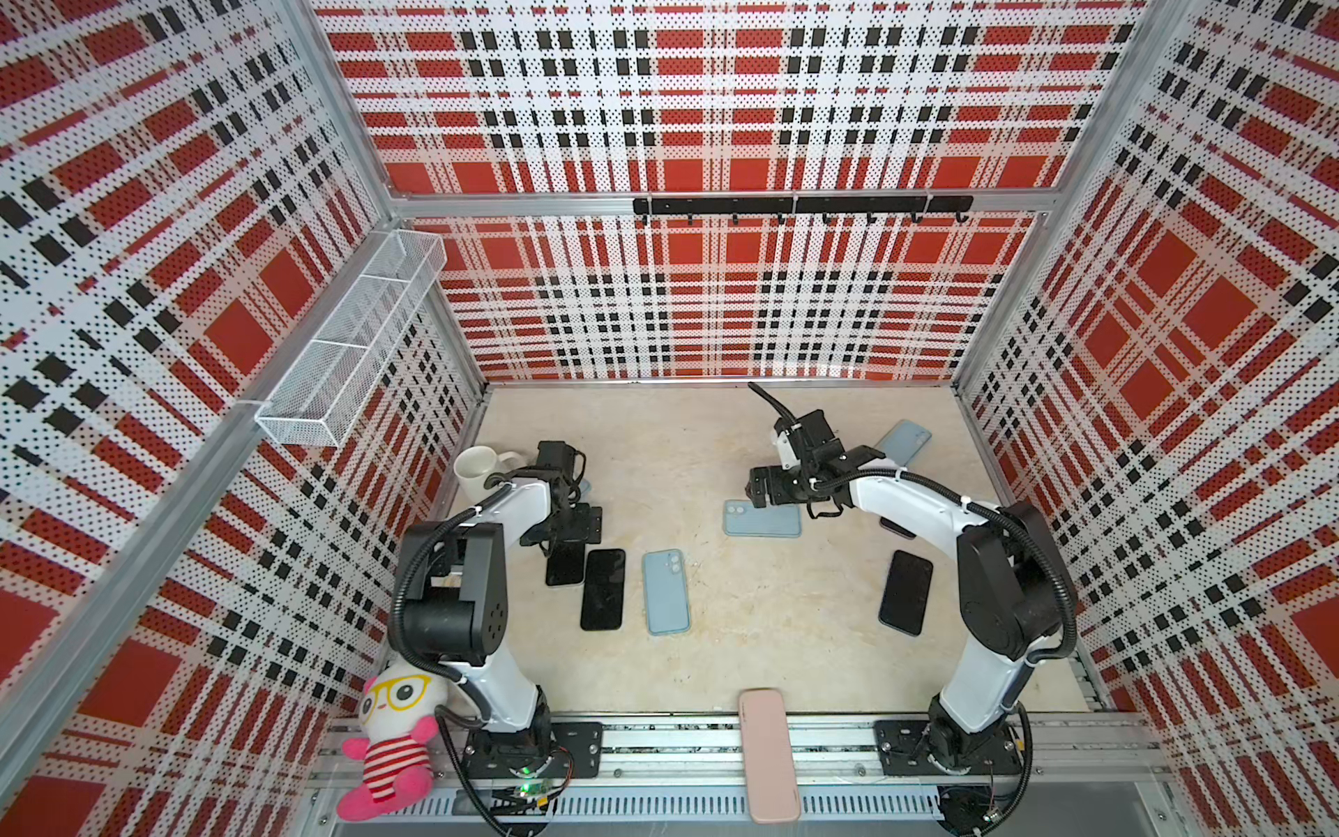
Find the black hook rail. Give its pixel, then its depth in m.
(913, 206), 0.897 m
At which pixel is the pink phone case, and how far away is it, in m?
(768, 762), 0.724 m
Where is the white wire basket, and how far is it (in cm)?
(314, 402), 69.5 cm
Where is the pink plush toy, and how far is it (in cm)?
(393, 752), 69.6 cm
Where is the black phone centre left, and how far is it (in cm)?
(605, 568), 92.9 cm
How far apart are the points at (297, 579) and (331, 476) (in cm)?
15.6
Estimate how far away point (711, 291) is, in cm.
109.8
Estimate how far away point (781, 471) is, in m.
0.85
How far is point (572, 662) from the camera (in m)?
0.83
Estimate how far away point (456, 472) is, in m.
0.97
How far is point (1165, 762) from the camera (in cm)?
74.0
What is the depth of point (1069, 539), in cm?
92.8
